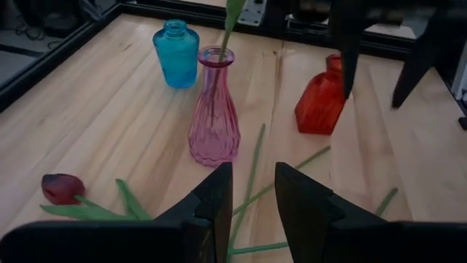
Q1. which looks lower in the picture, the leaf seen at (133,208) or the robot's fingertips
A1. The leaf seen at (133,208).

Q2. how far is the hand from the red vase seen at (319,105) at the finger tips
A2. 0.248 meters.

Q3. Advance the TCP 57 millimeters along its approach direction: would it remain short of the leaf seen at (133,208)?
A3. Yep.

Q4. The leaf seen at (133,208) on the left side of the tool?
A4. Yep.

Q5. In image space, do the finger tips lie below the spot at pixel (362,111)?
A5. Yep.

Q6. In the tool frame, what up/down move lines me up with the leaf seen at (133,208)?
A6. 0.111 meters down.

